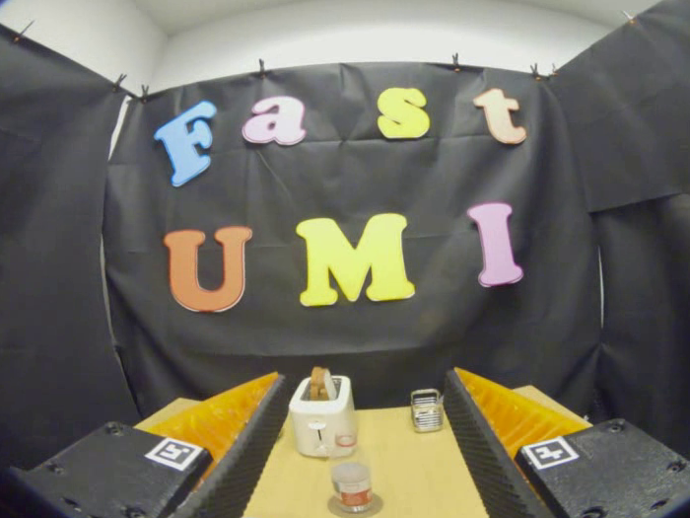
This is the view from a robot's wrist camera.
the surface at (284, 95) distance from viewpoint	103.8 cm
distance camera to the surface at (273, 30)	114.7 cm
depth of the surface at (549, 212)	92.8 cm
